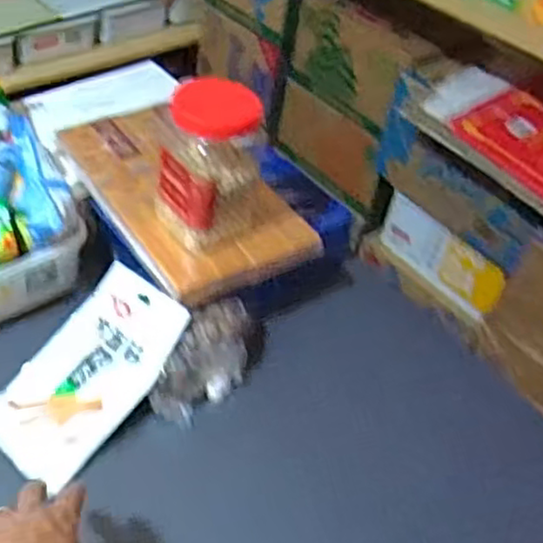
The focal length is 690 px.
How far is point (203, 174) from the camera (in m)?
0.714
